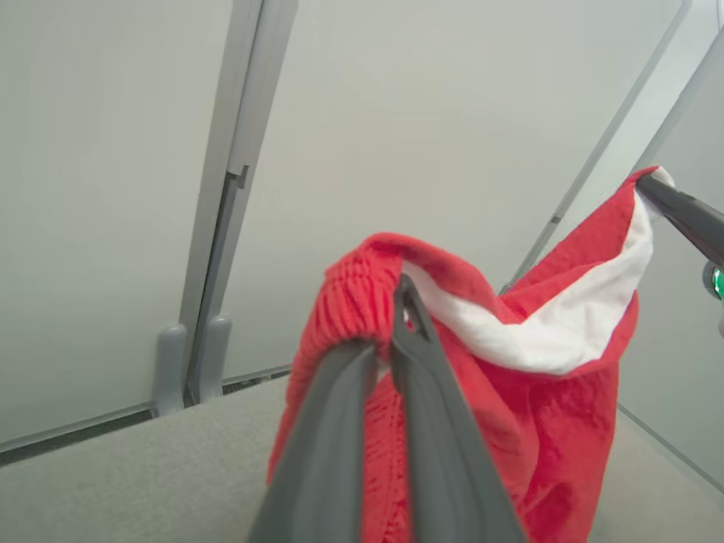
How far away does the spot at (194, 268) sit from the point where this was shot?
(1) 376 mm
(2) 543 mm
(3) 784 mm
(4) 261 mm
2
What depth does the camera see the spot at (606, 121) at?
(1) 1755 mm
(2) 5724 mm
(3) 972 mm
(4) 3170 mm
3
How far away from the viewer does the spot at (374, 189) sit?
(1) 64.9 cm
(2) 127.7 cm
1
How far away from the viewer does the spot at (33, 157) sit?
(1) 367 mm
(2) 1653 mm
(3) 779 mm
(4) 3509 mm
1
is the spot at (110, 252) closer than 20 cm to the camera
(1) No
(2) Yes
1
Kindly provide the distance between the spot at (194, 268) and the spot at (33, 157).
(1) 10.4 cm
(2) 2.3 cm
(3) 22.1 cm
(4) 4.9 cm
3
